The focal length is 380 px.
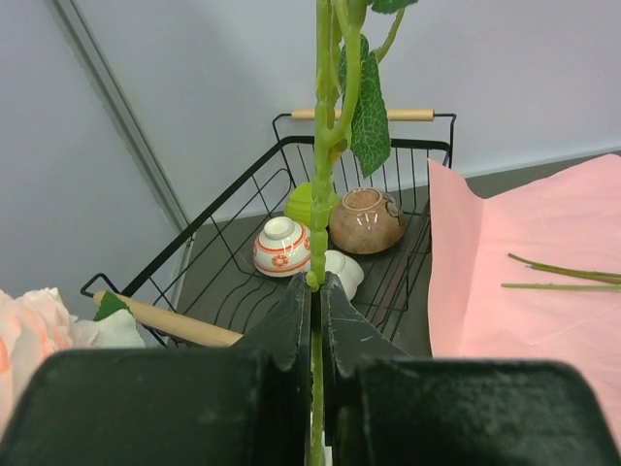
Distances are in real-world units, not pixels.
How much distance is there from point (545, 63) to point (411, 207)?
1.099 ft

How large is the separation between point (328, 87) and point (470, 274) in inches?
20.56

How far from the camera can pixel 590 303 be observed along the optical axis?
501mm

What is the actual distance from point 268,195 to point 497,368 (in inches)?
29.91

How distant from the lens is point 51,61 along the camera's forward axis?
0.517 m

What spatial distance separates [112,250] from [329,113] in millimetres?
578

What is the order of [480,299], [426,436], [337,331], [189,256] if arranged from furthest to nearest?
[189,256]
[480,299]
[337,331]
[426,436]

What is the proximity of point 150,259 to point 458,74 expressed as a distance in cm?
63.9

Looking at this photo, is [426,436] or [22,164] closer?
[426,436]

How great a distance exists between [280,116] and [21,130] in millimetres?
388

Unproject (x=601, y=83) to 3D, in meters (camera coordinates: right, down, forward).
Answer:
(0.517, -0.271, 0.679)

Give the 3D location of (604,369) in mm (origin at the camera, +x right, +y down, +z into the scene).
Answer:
(336, 157, 435)

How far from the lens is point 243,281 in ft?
2.132

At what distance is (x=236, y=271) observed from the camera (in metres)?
0.671

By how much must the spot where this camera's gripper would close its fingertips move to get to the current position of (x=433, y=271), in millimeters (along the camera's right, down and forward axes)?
(141, 26, 306)

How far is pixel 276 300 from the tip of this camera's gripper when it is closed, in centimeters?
45.9

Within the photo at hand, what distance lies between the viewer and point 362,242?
60.2 cm

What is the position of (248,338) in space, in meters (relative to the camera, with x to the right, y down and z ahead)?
(-0.015, 0.023, 0.084)

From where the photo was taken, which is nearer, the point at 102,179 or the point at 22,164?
the point at 22,164

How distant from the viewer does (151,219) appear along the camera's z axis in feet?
2.342

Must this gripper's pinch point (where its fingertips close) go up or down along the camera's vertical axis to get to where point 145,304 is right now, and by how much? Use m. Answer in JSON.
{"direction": "down", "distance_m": 0.050}

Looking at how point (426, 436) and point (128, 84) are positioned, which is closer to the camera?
point (426, 436)

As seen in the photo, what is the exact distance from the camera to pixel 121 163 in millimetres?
645

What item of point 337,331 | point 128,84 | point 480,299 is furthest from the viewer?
point 128,84

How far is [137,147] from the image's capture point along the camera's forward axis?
2.257 ft

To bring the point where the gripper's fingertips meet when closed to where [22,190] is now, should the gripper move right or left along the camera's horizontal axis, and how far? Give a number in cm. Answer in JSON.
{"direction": "left", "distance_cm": 34.1}

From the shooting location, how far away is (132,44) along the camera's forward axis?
59.9 cm
